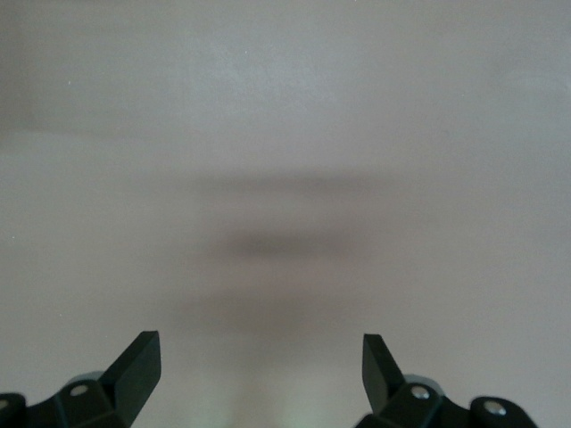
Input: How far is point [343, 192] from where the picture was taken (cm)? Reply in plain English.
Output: In camera coordinates, point [343, 192] has a depth of 52.4 centimeters.
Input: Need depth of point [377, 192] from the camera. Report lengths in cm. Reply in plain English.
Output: From the viewpoint of this photo, point [377, 192] is 52.7 centimeters away.
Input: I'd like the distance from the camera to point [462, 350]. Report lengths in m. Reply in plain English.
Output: In this image, the depth of point [462, 350] is roughly 0.610 meters.
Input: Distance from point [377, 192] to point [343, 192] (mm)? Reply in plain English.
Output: The Euclidean distance from point [343, 192] to point [377, 192] measures 52 millimeters.
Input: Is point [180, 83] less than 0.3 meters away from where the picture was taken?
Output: No.
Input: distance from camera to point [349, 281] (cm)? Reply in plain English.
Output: Point [349, 281] appears at a camera distance of 56.3 centimeters.
